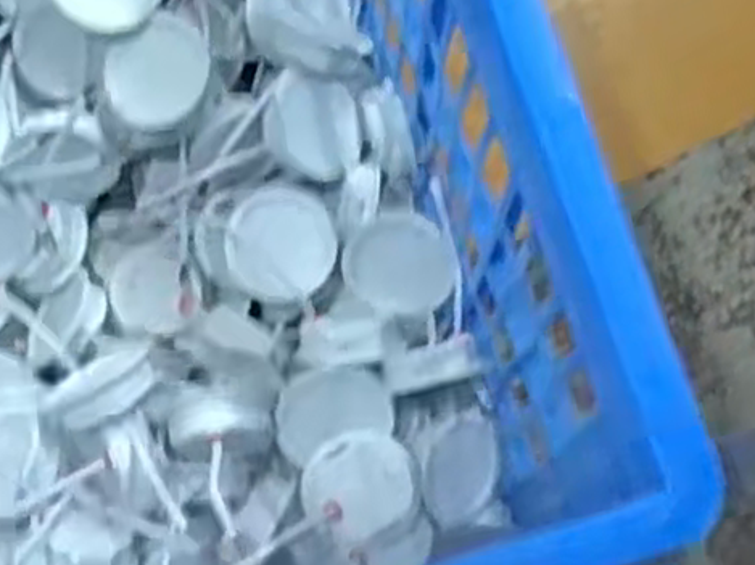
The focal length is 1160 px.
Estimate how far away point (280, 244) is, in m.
0.745
